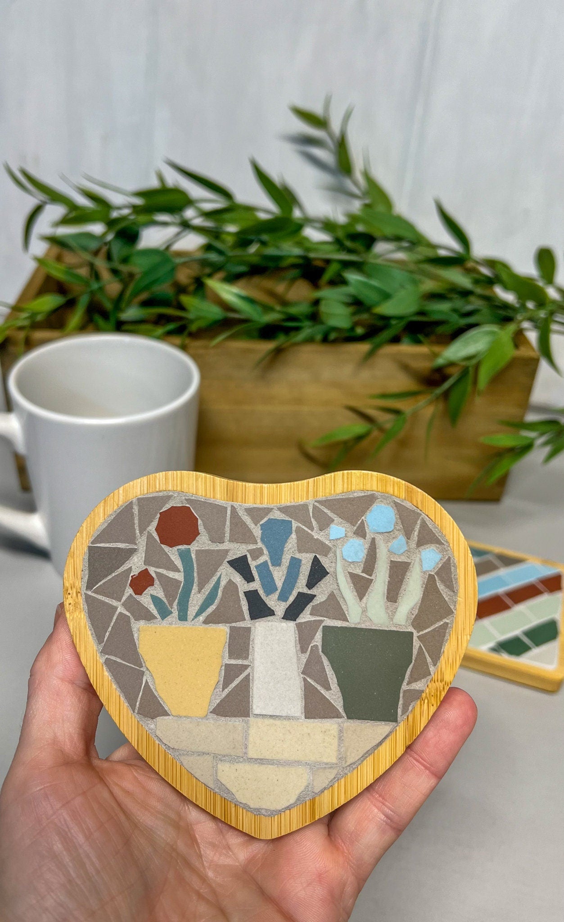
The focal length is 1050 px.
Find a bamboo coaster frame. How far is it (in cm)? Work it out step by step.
Location: (274, 499)
Endpoints: (72, 635), (467, 640)
Apparent size = √((467 - 72)² + (640 - 635)²) = 395 px
Actual size ≈ 11.4 cm
Depth = focal length × actual size / apparent size = 1050 × 11.4 / 395 = 30.3 cm
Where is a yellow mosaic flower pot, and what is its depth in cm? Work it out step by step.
Location: (183, 664)
Endpoints: (170, 625), (201, 716)
Apparent size = √((201 - 170)² + (716 - 625)²) = 96 px
Actual size ≈ 2.8 cm
Depth = focal length × actual size / apparent size = 1050 × 2.8 / 96 = 30.6 cm
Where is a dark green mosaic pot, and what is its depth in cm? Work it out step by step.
Location: (368, 668)
Endpoints: (356, 628), (385, 720)
Apparent size = √((385 - 356)² + (720 - 628)²) = 96 px
Actual size ≈ 2.8 cm
Depth = focal length × actual size / apparent size = 1050 × 2.8 / 96 = 30.6 cm
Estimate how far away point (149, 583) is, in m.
0.306
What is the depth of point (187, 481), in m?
0.309
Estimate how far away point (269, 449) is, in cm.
44.0
